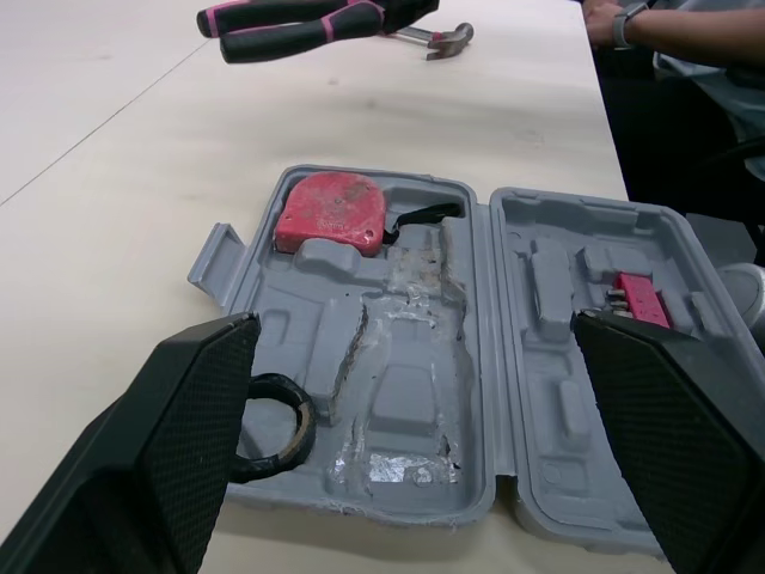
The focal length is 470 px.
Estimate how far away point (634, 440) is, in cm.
7.9
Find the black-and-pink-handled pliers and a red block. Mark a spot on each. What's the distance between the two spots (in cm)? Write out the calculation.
Black-and-pink-handled pliers: at (258, 30), depth ≈ 28.1 cm
Red block: at (336, 206), depth ≈ 26.6 cm
Offset in the image plane ≈ 12.0 cm
Depth offset = 28.1 - 26.6 = 1.5 cm
Distance = sqrt(offset in the image plane^2 + depth offset^2) = sqrt(12.0^2 + 1.5^2) = 12.1 cm
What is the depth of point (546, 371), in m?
0.221
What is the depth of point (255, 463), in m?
0.168
